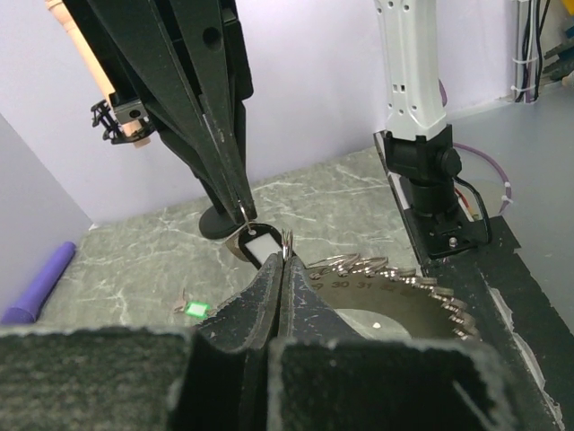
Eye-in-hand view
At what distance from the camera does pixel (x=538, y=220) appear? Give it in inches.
19.8 in
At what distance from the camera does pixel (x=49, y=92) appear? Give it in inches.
30.8 in
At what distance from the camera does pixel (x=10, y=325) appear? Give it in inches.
27.2 in
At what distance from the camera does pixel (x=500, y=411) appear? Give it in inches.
1.1 in
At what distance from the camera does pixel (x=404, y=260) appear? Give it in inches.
21.0 in
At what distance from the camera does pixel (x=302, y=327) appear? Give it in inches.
3.2 in
